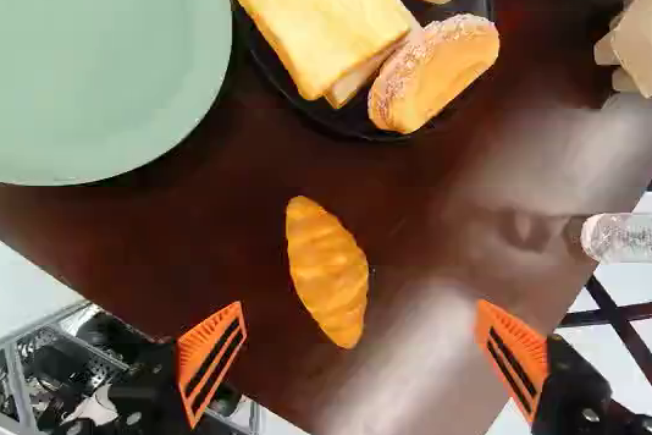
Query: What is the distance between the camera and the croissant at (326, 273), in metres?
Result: That's 0.240 m.
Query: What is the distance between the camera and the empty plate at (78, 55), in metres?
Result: That's 0.212 m.
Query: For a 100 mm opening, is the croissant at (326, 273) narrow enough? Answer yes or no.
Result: Yes
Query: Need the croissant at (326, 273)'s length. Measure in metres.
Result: Around 0.124 m, longest side.
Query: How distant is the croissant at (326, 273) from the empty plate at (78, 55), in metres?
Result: Just about 0.249 m.
